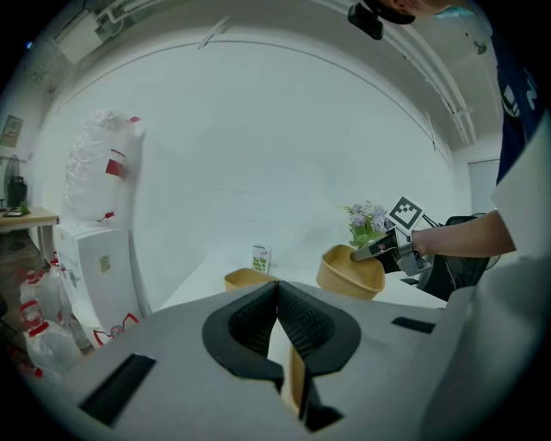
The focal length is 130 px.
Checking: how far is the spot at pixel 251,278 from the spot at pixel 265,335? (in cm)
33.6
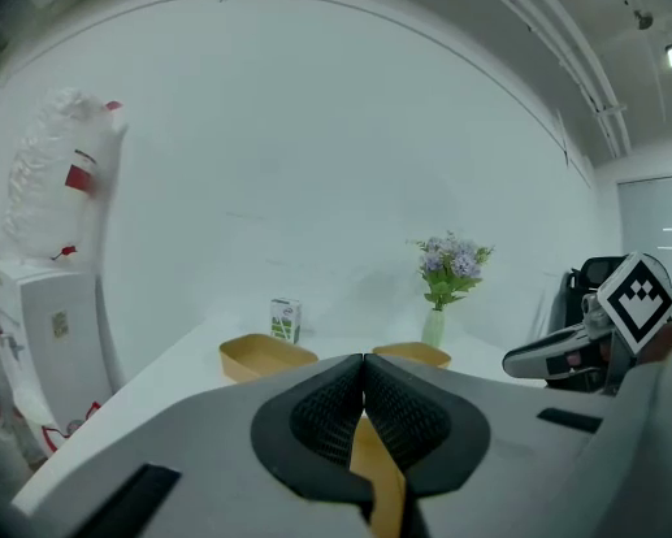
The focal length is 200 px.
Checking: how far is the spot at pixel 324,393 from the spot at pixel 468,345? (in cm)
68.8
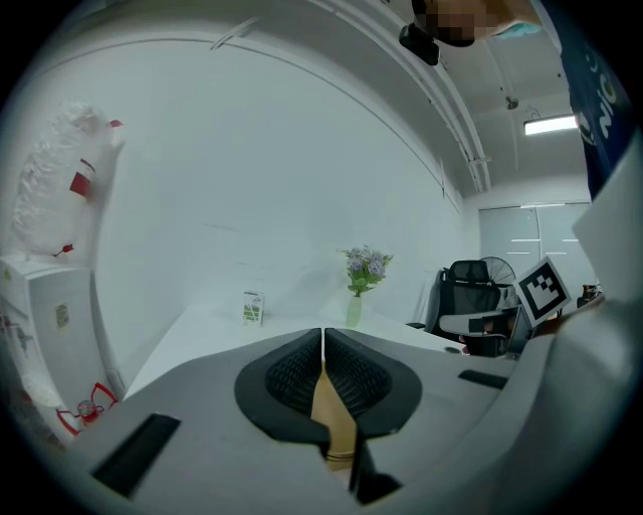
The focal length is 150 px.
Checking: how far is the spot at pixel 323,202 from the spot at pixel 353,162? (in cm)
34.8
